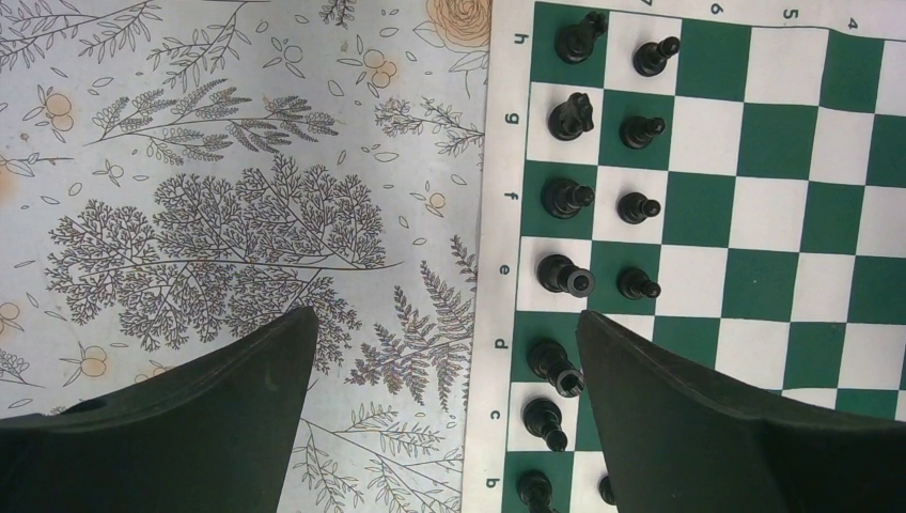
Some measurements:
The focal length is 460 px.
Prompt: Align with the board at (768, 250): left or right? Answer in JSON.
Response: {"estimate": "right"}

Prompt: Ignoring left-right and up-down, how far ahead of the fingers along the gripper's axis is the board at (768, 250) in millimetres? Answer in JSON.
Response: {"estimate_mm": 76}

